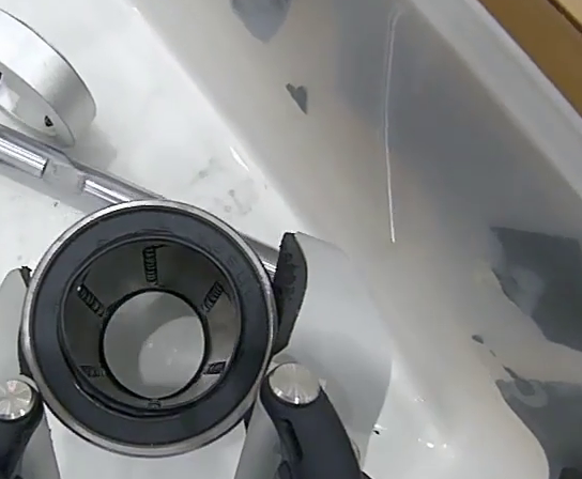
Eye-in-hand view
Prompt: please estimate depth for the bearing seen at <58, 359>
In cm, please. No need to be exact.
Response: 9 centimeters

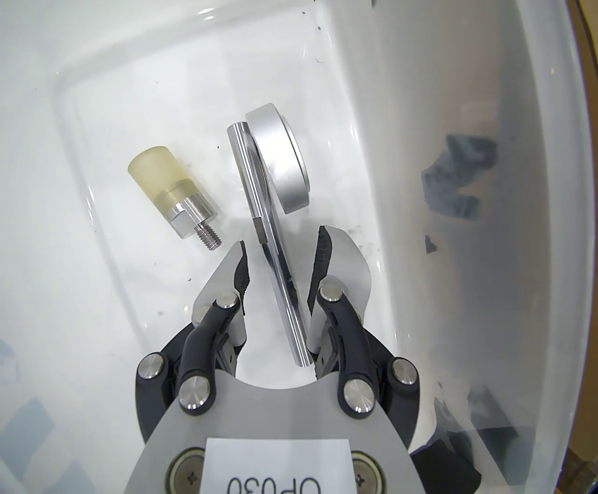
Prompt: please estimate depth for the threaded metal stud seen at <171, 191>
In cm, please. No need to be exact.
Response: 12 centimeters

